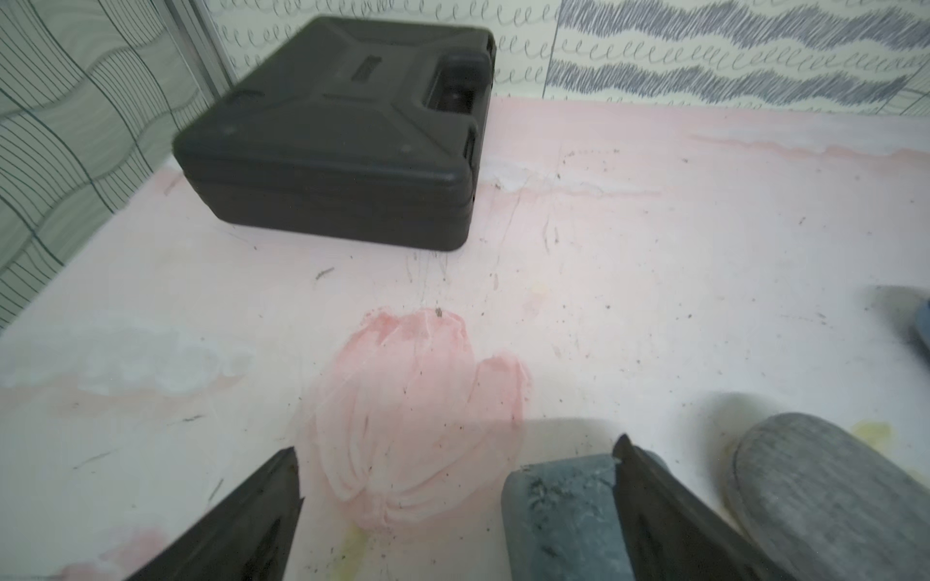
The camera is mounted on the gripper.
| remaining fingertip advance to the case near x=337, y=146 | 15 cm |
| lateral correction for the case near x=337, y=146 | left |
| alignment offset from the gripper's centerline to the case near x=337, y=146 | left: 7 cm, up: 7 cm |
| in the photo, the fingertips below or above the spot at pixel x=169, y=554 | above |
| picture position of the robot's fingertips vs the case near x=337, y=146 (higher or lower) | lower |
